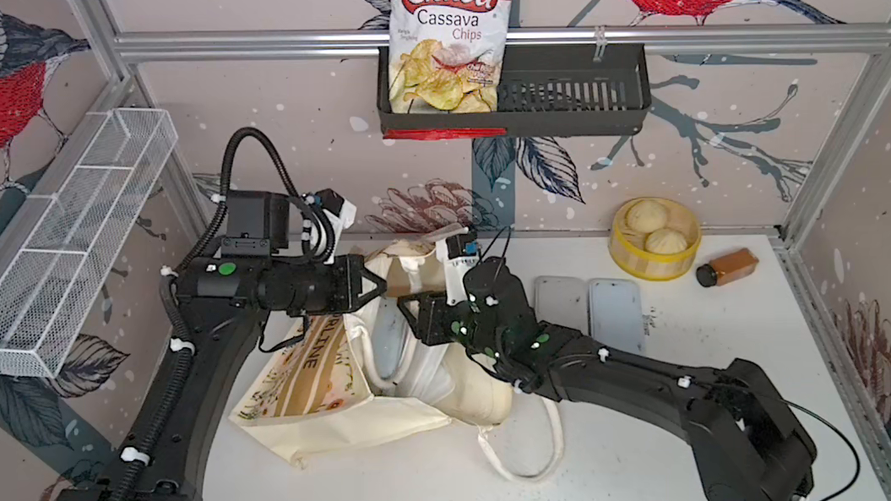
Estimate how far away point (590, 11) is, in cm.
95.0
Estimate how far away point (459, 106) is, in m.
0.890
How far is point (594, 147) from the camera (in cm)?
114.3
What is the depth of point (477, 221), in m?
1.260
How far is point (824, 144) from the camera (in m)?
1.110
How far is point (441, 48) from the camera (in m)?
0.871
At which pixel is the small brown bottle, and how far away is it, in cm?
(741, 264), 114.3 cm
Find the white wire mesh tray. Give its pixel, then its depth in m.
(27, 326), 0.707 m
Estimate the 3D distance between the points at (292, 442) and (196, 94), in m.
0.598
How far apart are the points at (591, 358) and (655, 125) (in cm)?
60.8
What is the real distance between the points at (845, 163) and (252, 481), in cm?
114.1
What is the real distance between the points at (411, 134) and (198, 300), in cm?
49.1
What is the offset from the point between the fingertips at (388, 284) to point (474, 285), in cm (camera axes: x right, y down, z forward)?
11.1, 0.1, -8.1
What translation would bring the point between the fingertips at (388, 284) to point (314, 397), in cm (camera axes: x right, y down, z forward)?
-9.7, 14.8, 0.5
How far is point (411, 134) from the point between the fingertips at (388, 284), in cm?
27.4
